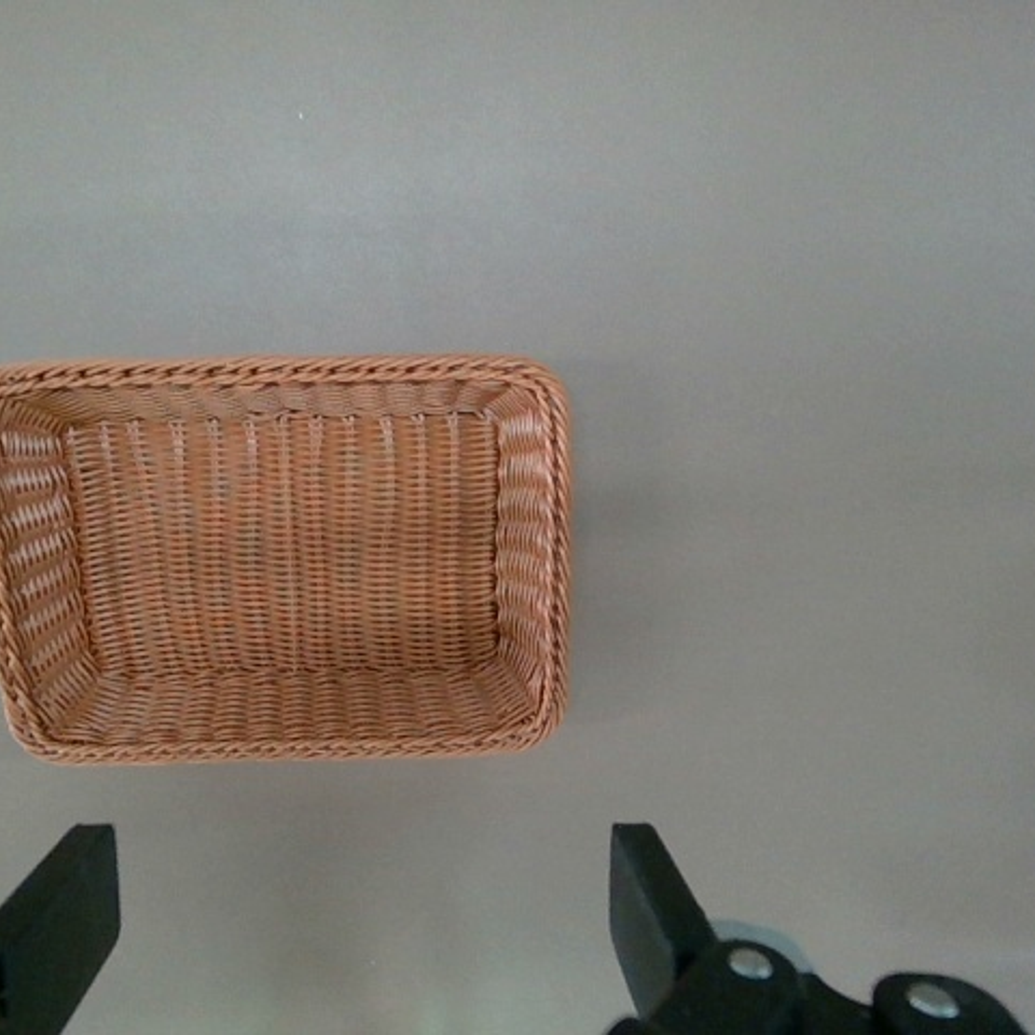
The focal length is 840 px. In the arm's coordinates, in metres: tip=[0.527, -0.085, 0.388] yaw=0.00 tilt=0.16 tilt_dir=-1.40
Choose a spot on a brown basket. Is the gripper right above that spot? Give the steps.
Brown basket: pixel (251, 559)
Where the gripper would land: (385, 477)
Offset right in the picture ≈ -0.089 m
Offset up in the picture ≈ -0.052 m
Picture right, in the arm's axes = (cos(yaw), sin(yaw)) = (cos(0.00), sin(0.00)) = (1.000, 0.000)
Picture up, in the arm's axes = (-sin(yaw), cos(yaw)) = (0.000, 1.000)
Move = offset right × picture right + offset up × picture up = -0.089 × (1.000, 0.000) + (-0.052) × (0.000, 1.000) = (-0.089, -0.052) m
New position = tip + move = (0.527, -0.085) + (-0.089, -0.052) = (0.438, -0.137) m
Length of the move = √((-0.089)² + (-0.052)²) = 0.103 m
Lined up (within 0.02 m)? 0.103 ≥ 0.02, so no
